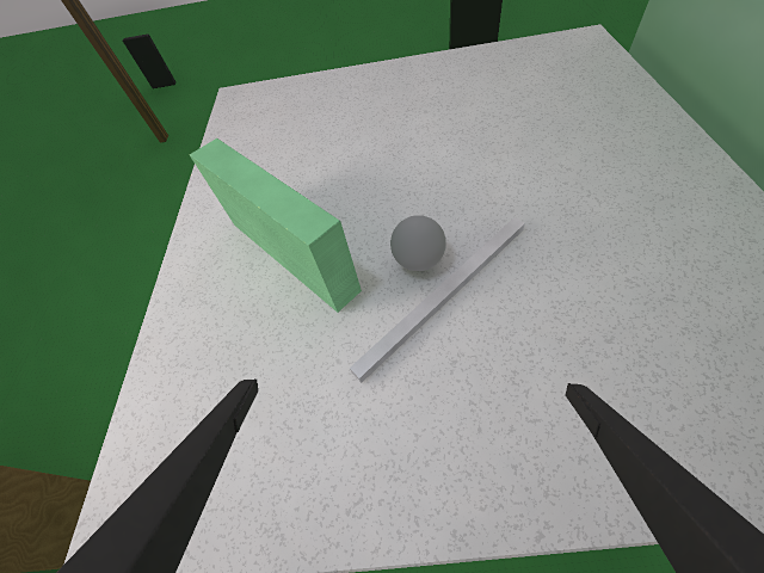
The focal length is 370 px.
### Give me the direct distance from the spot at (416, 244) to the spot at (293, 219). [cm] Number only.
14

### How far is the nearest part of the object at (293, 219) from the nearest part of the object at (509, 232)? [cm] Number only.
7

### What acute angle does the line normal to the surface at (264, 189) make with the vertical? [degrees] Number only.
0

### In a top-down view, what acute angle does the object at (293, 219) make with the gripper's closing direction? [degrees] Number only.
43

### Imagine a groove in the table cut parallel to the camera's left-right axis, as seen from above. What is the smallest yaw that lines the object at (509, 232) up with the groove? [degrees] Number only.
43

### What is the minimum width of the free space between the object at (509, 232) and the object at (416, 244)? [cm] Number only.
2

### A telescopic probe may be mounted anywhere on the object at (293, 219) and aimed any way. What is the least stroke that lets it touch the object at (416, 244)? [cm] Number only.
5

